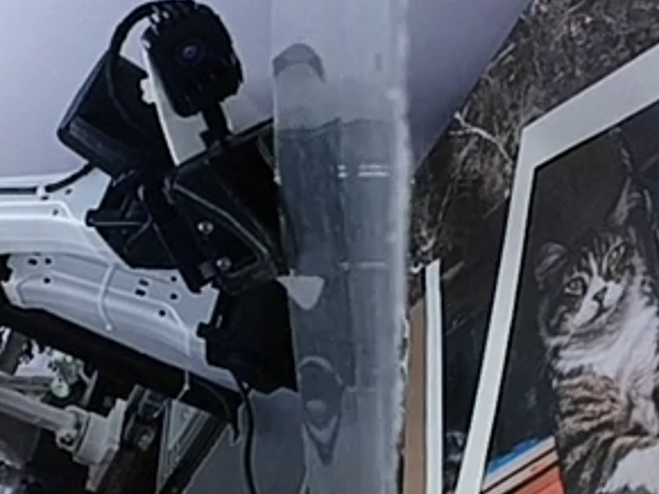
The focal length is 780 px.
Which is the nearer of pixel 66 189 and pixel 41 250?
pixel 66 189

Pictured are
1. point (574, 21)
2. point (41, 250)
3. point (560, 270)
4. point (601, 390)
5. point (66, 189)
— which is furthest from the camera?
point (574, 21)

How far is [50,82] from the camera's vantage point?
2.535 ft

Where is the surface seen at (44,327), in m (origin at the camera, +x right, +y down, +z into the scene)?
(-0.340, 0.099, 0.884)

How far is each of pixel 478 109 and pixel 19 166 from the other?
1.638ft

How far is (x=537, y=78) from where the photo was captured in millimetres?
650

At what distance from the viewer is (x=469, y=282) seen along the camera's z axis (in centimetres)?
60.1

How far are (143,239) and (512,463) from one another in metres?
0.276

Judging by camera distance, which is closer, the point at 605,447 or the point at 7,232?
the point at 605,447

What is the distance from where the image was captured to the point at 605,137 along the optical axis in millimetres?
514

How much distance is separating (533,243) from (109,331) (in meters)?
0.388

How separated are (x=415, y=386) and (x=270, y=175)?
29.2cm

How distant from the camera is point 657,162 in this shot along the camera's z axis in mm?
451

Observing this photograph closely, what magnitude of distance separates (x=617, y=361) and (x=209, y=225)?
23.7cm

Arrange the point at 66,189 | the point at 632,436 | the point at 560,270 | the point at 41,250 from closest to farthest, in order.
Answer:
the point at 632,436
the point at 560,270
the point at 66,189
the point at 41,250

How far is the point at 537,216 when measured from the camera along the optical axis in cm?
55.4

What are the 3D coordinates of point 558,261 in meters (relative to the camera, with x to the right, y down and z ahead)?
(0.154, 0.011, 0.508)

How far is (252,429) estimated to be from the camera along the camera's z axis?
0.901 m

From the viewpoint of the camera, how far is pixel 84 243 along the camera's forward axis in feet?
1.795

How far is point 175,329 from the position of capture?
651 millimetres

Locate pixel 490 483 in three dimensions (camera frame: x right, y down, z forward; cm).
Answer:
(10.0, 15.2, 47.4)

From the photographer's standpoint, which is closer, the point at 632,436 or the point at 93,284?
the point at 632,436

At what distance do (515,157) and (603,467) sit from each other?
307 millimetres
